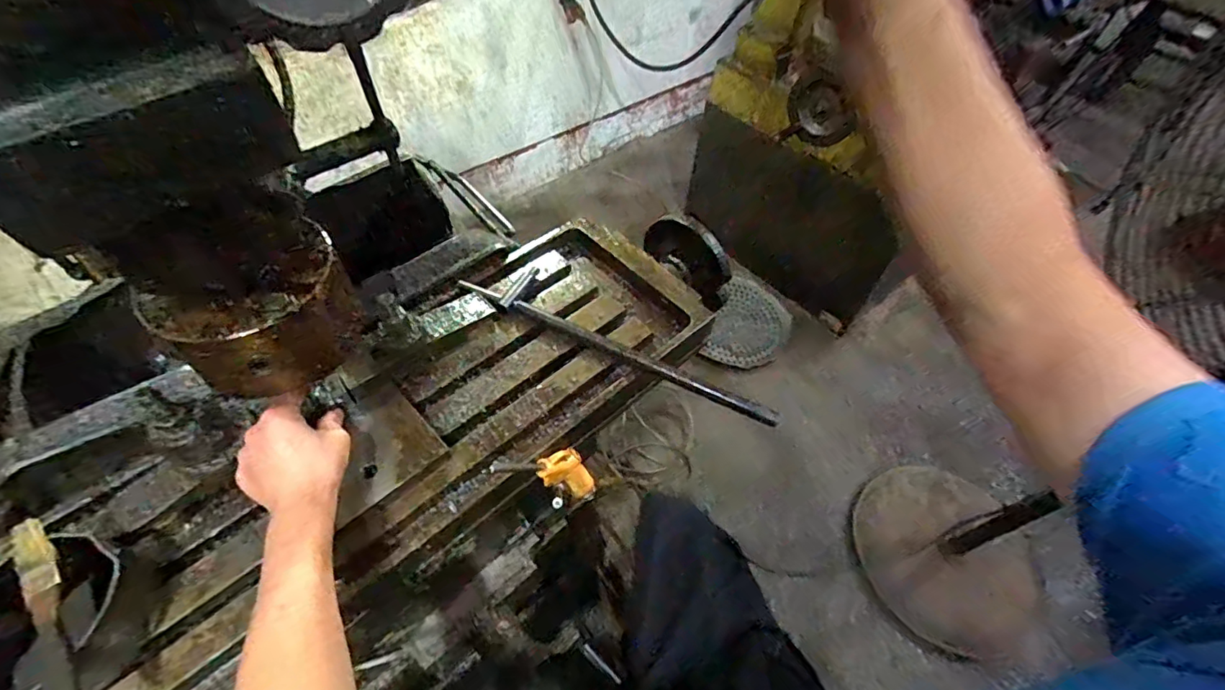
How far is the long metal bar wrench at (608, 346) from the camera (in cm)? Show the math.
Edges: (461, 280), (778, 418)
Physical size across the view ≈ 39.2 cm
Size in the image = √((778 − 461)² + (418 − 280)²) = 346 px
Focal length ≈ 530 px
Distance = focal length × physical size ÷ size in the image = 530 × 39.2 ÷ 346 = 60.0 cm
